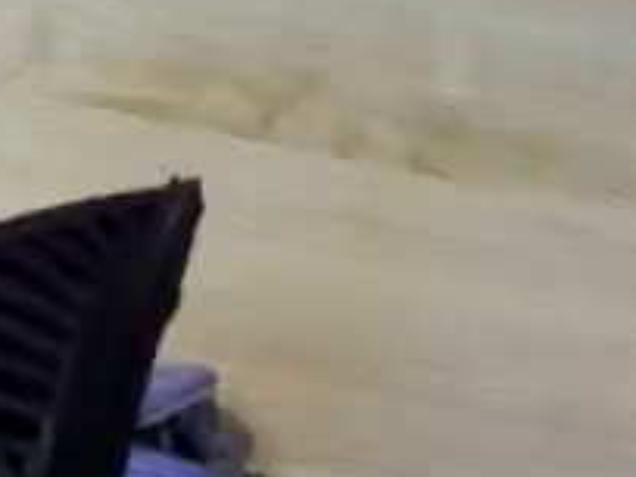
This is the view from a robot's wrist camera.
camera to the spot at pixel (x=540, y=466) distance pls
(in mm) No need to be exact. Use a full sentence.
The spot at pixel (x=540, y=466) has a depth from the camera of 458 millimeters.

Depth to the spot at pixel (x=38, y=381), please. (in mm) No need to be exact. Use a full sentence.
The distance from the camera to the spot at pixel (x=38, y=381) is 137 millimeters.

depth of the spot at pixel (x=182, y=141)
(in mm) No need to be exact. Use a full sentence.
The distance between the camera and the spot at pixel (x=182, y=141) comes out to 515 millimeters.

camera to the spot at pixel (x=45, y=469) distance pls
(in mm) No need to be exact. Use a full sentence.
The picture puts the spot at pixel (x=45, y=469) at a depth of 126 millimeters.

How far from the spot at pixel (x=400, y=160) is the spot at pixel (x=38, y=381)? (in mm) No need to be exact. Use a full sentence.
The segment joining the spot at pixel (x=38, y=381) and the spot at pixel (x=400, y=160) has a length of 388 millimeters.

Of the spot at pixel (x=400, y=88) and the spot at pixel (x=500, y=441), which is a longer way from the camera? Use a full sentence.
Checking the spot at pixel (x=400, y=88) against the spot at pixel (x=500, y=441), the farther from the camera turns out to be the spot at pixel (x=400, y=88).

